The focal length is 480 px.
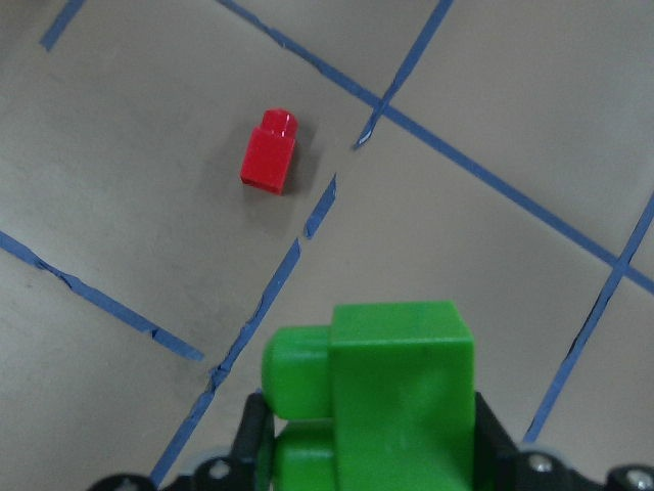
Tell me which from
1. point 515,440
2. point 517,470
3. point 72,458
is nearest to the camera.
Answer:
point 517,470

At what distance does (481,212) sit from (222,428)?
26.1 centimetres

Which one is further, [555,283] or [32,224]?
[555,283]

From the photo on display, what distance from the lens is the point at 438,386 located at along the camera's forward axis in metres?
0.127

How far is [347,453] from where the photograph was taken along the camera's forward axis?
5.16 inches

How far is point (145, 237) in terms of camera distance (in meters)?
0.354

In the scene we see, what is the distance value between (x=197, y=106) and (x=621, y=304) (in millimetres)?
377

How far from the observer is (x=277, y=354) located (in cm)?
13.8

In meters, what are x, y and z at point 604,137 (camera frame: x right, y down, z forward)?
(0.232, -0.091, 0.399)

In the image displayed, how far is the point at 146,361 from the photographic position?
1.149 ft

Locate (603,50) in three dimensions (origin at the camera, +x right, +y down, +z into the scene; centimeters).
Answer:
(23.4, -16.6, 40.3)

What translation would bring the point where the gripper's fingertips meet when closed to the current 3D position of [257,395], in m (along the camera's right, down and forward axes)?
(-0.035, -0.010, -0.009)

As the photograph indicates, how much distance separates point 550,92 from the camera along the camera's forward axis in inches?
15.55

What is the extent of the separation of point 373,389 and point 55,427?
0.312 metres

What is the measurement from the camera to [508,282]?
0.383 metres

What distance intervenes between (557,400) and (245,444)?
0.340m

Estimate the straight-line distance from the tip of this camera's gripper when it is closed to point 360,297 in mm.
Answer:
211

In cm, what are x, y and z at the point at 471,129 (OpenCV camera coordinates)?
(11.6, -9.4, 38.6)

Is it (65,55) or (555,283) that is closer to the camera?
(65,55)

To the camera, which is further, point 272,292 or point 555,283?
point 555,283

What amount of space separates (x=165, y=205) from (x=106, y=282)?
71 millimetres

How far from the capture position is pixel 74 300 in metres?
0.347

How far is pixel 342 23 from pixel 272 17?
5.6 centimetres

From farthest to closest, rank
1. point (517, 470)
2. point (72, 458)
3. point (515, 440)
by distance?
1. point (515, 440)
2. point (72, 458)
3. point (517, 470)

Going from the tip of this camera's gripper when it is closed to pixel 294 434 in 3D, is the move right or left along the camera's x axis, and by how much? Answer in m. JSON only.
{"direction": "left", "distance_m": 0.022}

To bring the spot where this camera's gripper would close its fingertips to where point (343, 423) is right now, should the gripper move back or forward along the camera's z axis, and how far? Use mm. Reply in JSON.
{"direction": "back", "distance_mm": 30}

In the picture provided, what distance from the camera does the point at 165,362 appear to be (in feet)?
1.153
